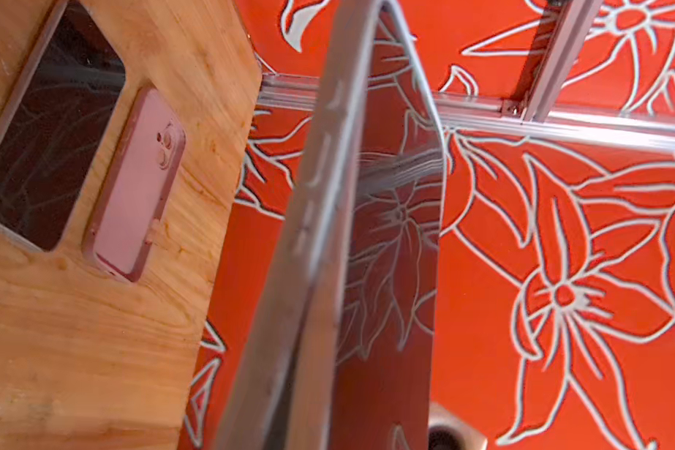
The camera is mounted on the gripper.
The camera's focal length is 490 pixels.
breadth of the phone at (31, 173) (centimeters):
6.8
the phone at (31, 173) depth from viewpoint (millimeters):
304
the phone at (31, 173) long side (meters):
0.147
